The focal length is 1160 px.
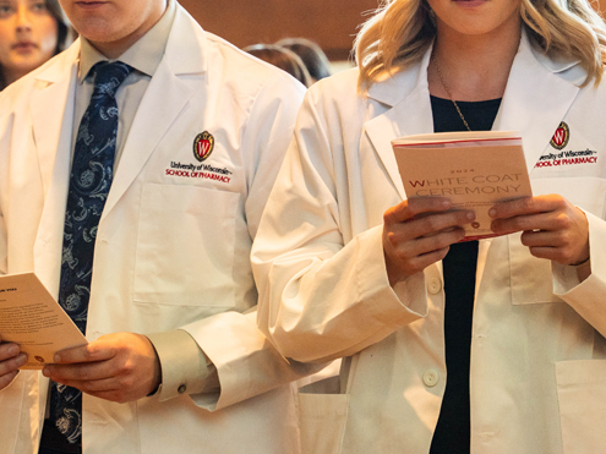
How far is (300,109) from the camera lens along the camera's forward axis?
2061 mm

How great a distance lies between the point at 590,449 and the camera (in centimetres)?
178

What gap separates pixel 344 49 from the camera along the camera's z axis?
7.23 m

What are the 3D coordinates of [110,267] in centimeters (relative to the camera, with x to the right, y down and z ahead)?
(-35, 7, 217)

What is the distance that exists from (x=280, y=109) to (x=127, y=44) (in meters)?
0.35

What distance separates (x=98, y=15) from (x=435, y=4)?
2.22 feet

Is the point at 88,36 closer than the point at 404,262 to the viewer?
No

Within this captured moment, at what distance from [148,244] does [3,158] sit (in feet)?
1.27

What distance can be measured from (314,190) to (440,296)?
0.30m

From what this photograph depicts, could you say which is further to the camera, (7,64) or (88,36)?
(7,64)

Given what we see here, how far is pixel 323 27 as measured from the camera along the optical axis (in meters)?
7.19

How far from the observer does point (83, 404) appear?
2.16 meters

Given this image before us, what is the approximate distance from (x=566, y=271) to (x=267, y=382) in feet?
2.03

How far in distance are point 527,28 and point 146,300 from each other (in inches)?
33.1

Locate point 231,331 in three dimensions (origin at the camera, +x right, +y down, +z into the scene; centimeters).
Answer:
(-12, 18, 209)

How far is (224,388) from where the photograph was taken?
2.05 metres

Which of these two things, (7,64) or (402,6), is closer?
(402,6)

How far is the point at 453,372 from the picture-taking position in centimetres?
185

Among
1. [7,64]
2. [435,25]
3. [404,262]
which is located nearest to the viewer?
[404,262]

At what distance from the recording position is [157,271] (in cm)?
217

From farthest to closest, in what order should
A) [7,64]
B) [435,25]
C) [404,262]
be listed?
[7,64]
[435,25]
[404,262]

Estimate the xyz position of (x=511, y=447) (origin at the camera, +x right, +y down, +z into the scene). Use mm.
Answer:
(320, 339, 1781)

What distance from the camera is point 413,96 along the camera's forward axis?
1970mm
